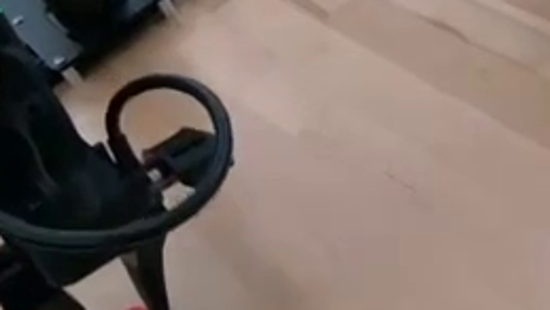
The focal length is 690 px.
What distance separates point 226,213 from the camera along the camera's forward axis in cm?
48.3

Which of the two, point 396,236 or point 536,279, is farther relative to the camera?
point 396,236

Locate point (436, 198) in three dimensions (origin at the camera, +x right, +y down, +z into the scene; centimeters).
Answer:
(10.2, 2.7, 42.5)

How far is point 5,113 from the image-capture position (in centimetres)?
30.7

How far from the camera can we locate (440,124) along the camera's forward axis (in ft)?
1.528

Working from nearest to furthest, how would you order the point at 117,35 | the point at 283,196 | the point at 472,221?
the point at 472,221, the point at 283,196, the point at 117,35

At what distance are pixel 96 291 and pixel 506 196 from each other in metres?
0.279

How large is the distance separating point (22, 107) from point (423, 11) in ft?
1.105

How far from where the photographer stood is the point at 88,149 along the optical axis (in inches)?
12.85

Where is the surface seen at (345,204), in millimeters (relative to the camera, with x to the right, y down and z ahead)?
(47, 33, 449)

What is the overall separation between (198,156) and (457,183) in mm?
164

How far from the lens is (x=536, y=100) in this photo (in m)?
0.448

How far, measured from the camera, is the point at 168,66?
0.622 metres

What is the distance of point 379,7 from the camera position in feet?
1.882

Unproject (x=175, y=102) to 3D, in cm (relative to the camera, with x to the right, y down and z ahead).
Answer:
(-7.9, -4.1, 58.6)

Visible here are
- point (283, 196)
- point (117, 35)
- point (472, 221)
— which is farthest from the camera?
point (117, 35)

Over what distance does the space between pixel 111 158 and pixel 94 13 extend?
365 millimetres

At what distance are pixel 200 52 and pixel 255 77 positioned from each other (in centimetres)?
7.3

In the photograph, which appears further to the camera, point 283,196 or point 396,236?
point 283,196

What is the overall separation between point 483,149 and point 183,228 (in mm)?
211

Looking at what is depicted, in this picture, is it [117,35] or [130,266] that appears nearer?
[130,266]

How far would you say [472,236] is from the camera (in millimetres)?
397

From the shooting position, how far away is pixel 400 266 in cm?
40.2
